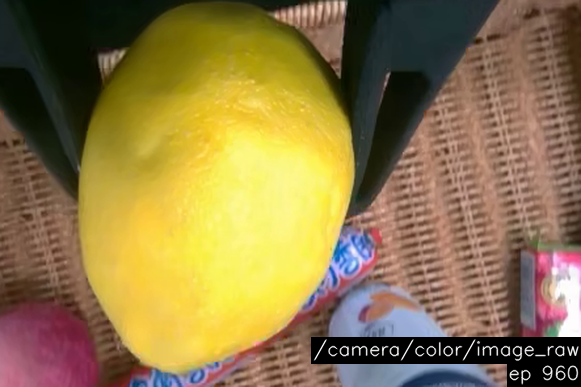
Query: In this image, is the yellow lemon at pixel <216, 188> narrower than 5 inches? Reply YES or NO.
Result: YES
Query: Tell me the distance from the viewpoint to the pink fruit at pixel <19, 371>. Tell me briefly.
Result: The camera sees the pink fruit at pixel <19, 371> at a depth of 7.0 inches.
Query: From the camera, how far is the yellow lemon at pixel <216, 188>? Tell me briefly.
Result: The yellow lemon at pixel <216, 188> appears at a camera distance of 3.1 inches.
